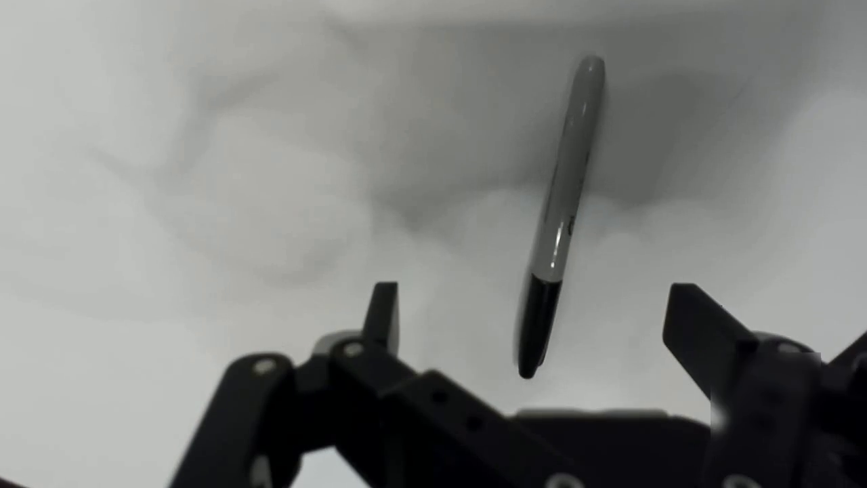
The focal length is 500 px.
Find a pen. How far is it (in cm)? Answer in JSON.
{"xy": [568, 183], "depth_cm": 20.0}
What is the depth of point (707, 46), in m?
0.182
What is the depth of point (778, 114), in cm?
19.2
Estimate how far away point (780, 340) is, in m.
0.120
